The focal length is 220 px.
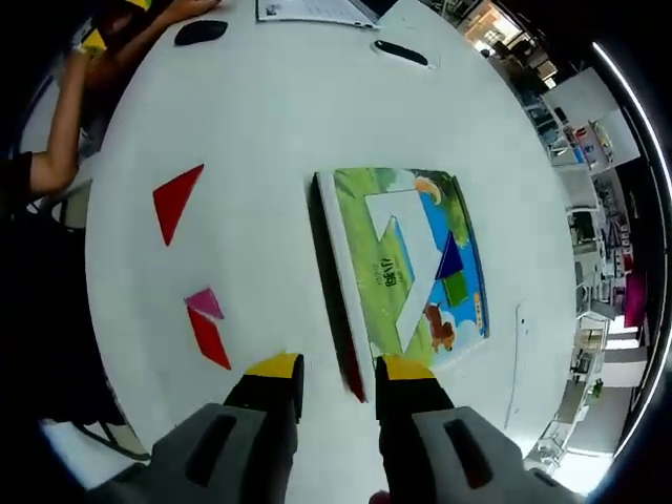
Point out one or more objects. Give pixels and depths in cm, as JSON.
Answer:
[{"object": "green square", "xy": [459, 282], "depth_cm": 20.9}, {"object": "red parallelogram", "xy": [211, 339], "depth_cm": 15.7}, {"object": "blue triangle", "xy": [450, 258], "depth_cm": 21.0}, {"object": "white table", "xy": [263, 137], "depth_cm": 19.4}]

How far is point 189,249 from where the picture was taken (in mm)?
161

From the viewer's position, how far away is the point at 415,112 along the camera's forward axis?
26.5 cm

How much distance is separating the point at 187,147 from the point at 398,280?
246mm

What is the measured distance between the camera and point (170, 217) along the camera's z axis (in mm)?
158

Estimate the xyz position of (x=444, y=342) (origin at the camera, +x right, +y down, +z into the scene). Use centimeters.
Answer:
(10.7, 9.0, 19.3)

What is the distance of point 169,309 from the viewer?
148 millimetres

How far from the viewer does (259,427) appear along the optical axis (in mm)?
45

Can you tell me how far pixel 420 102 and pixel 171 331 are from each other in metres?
0.433

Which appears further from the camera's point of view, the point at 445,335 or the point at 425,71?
the point at 425,71

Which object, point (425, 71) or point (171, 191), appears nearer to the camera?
point (171, 191)

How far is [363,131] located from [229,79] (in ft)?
0.621

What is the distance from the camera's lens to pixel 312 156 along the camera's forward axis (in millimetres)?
206

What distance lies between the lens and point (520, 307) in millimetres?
284

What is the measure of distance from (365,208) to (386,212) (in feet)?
0.069

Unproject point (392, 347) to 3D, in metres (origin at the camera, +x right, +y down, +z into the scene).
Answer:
(0.046, 0.081, 0.175)

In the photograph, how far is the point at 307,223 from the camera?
7.70 inches

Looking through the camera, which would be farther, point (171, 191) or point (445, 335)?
point (445, 335)
